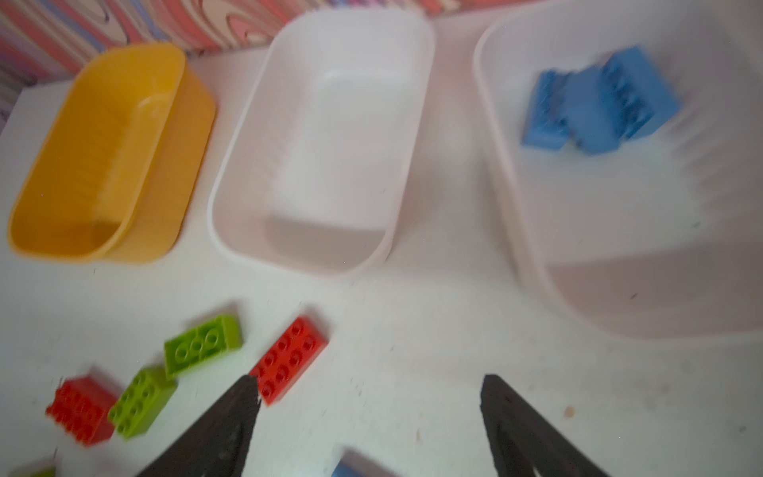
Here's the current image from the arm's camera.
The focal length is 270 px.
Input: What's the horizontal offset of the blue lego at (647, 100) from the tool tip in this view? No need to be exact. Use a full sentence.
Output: Compared with the fingertips, the blue lego at (647, 100) sits off to the side by 9 in right.
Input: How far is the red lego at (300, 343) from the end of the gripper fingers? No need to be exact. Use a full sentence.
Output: Measured at the fingertips, my distance to the red lego at (300, 343) is 6 in.
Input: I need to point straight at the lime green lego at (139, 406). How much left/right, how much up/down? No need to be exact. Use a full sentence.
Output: The lateral and vertical move bringing the gripper in line with the lime green lego at (139, 406) is 8 in left and 6 in down.
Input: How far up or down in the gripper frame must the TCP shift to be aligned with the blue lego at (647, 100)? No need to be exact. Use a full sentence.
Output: In the eye-in-hand camera, the up/down gap between the gripper's aim and the blue lego at (647, 100) is 3 in up.
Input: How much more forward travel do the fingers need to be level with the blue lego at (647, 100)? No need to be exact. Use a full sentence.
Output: For the fingertips to be even with the blue lego at (647, 100), the arm must advance 6 in.
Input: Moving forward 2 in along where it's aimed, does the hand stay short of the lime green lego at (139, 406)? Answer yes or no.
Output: Yes
